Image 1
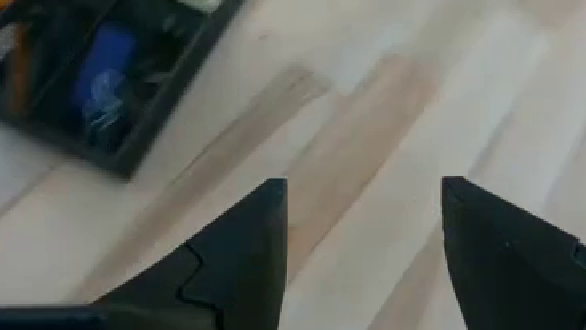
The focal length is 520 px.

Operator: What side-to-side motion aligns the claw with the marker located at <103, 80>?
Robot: Left 12.8cm.
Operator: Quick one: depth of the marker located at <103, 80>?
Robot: Around 28.1cm.
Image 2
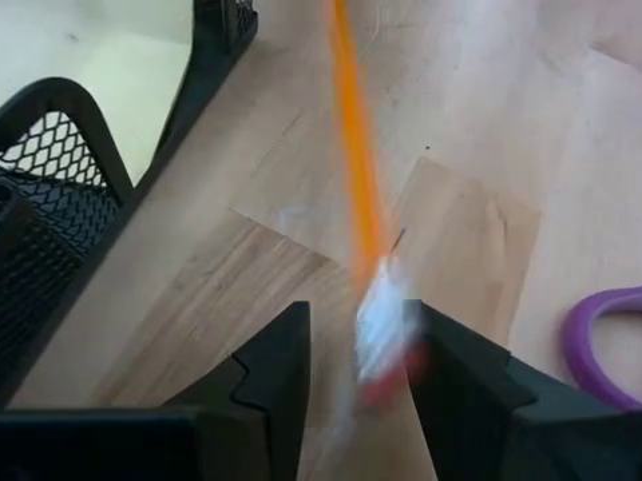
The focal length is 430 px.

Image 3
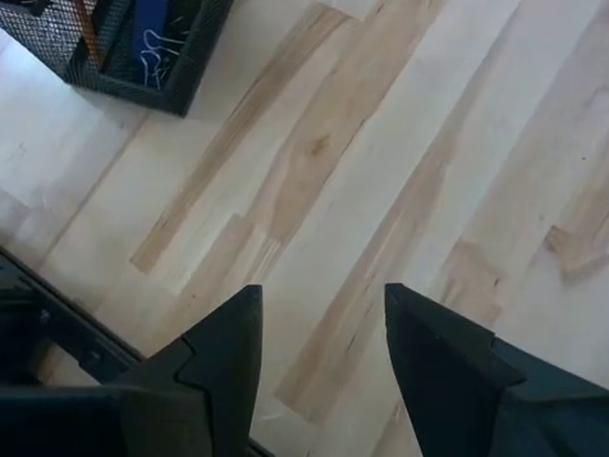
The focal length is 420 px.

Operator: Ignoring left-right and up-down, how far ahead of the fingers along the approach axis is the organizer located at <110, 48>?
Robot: Around 21.0cm.
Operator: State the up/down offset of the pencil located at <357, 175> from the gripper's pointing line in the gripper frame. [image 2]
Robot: Up 2.9cm.
